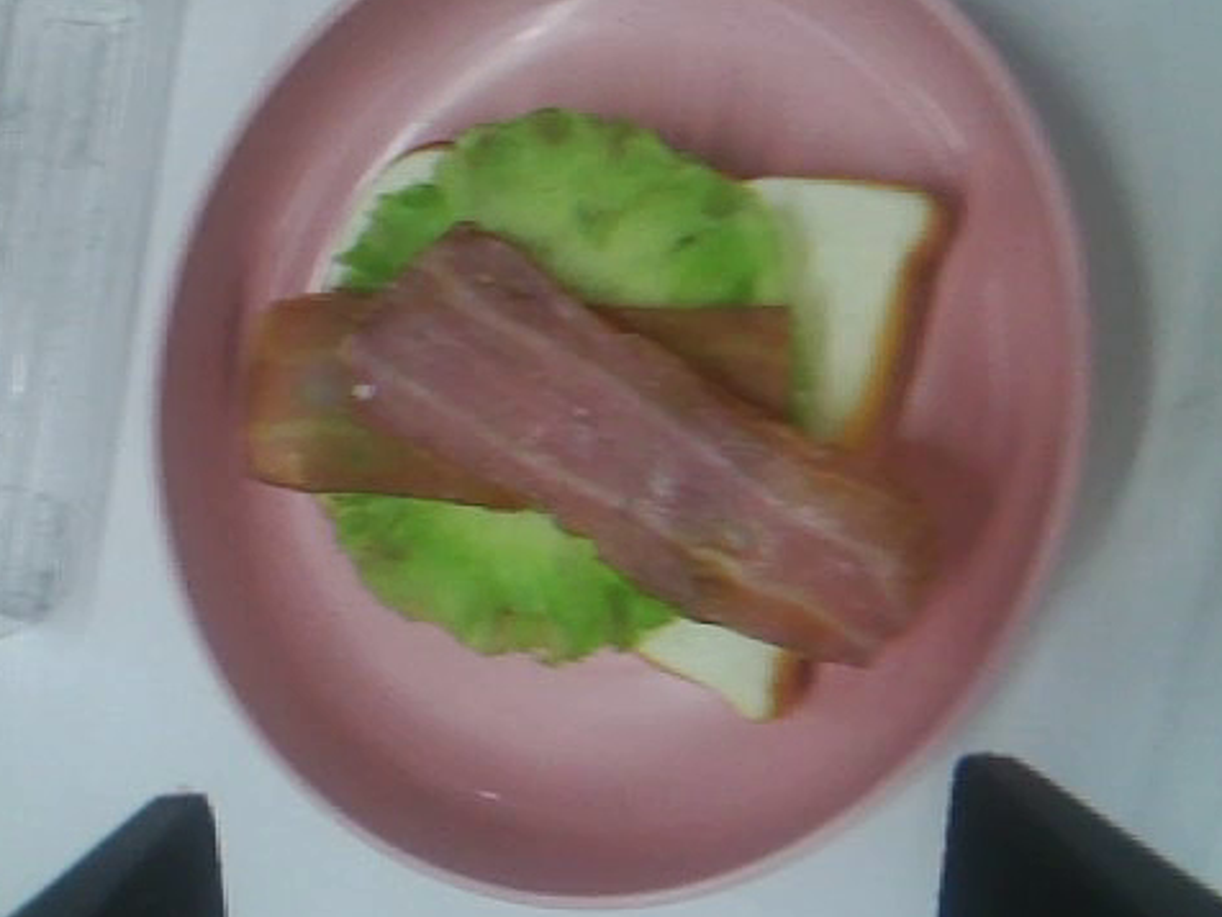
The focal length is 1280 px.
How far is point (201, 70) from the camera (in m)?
0.33
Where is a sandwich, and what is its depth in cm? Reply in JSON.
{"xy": [609, 425], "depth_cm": 25.5}
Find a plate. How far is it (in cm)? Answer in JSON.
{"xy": [507, 812], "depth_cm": 29.1}
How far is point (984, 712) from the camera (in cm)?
26.5
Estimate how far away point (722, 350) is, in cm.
24.6
